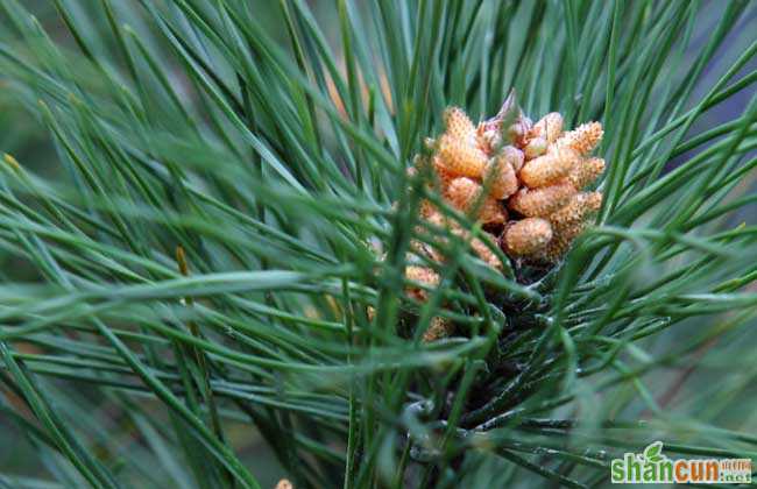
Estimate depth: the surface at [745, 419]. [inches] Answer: About 12.1 inches from the camera.
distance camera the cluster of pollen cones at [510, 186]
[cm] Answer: About 25.0 centimeters from the camera.
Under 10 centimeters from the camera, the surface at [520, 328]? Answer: nope
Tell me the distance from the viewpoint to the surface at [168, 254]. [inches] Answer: Roughly 11.3 inches.
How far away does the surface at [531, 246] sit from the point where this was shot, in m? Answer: The depth is 0.248 meters.
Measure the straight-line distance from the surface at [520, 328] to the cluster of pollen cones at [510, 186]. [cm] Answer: Just about 2.7 centimeters.
